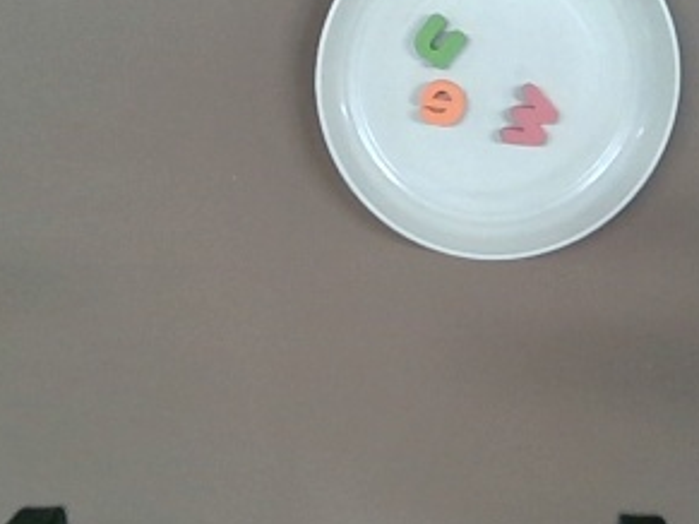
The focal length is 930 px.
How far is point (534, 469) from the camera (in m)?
0.591
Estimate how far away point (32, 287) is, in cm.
56.2
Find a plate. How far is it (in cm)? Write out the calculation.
Location: (488, 167)
Opposite edges: (315, 78), (678, 78)
Size in pixels = 678 − 315 = 363 px
Physical size ≈ 19.7 cm
Distance from the camera = focal length × physical size / size in pixels = 930 × 19.7 / 363 = 50.5 cm
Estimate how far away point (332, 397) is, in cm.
57.9
